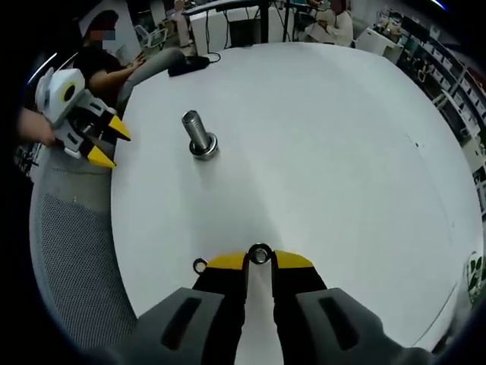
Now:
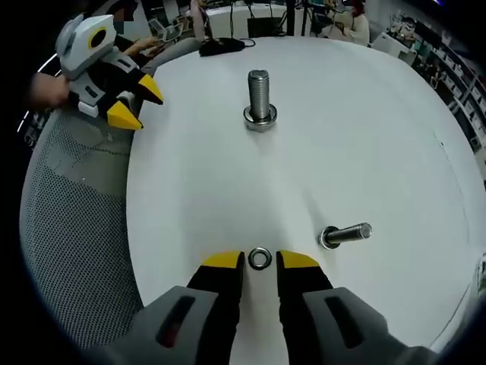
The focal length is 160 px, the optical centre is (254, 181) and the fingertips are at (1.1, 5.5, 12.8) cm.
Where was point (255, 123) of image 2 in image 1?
[198, 154]
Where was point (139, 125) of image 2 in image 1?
[113, 164]
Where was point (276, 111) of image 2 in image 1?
[216, 141]
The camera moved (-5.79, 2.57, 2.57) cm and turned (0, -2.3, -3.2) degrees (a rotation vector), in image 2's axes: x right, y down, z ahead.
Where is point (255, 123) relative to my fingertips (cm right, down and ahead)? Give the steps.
Match in image 1: (198, 154)
Lens distortion: small
With the camera's turn undone = (198, 154) rotated by (0, 2.3, 3.2) degrees = (207, 151)
Disparity in x = 207 - 255 = -48 px
Pixels from centre = 207 - 254 = -47 px
Depth = (focal length × move right - pixels from centre × move ahead) / disparity = (160 × (-5.79) - (-47) × 2.57) / (-48) = (-926.4 - (-120.79)) / (-48) = -805.61 / (-48) = 16.8 cm
Right of the camera ≈ 0.1 cm
Down from the camera ≈ -6.3 cm
Offset = (right, down, depth) - fingertips = (0.1, -6.3, 16.8) - (1.1, 5.5, 12.8) = (-1.0, -11.8, 4.0) cm
Between the fingers? no
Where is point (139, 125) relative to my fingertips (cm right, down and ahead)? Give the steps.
Match in image 1: (113, 164)
Lens distortion: too large to triangulate
Depth ≈ 13.9 cm
Right of the camera ≈ -13.0 cm
Down from the camera ≈ -6.4 cm
Offset = (right, down, depth) - fingertips = (-13.0, -6.4, 13.9) - (1.1, 5.5, 12.8) = (-14.1, -11.9, 1.1) cm
Between the fingers? no
